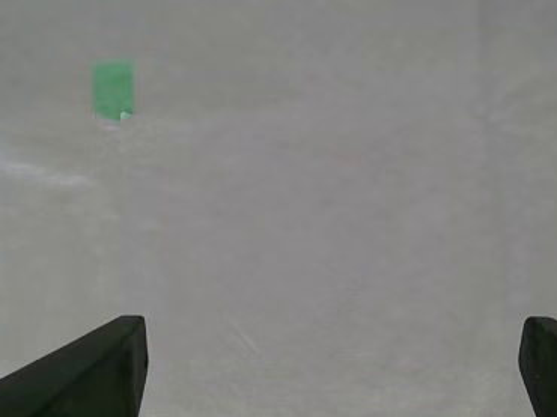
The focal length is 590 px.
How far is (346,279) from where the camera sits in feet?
0.89

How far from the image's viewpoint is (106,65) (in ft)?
0.93

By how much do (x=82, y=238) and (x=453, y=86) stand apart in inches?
7.42

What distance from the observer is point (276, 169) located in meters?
0.28

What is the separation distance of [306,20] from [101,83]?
0.10 m

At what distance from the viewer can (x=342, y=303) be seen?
0.889ft

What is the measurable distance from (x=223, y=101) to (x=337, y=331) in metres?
0.12

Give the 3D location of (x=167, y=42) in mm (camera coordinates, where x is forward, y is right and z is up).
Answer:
(285, -53, 78)

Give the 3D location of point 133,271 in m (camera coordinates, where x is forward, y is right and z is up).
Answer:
(0.275, -0.068, -0.030)

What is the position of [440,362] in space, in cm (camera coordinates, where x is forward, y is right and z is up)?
(26.8, 7.4, -7.1)

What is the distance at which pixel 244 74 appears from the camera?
28.3 centimetres

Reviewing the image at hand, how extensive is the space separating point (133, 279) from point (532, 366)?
207mm

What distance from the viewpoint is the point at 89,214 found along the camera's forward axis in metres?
0.28

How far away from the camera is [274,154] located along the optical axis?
278mm

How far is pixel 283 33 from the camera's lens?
0.28 meters

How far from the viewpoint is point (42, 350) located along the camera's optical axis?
272mm

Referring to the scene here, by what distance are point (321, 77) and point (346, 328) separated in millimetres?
118

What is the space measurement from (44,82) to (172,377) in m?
0.15
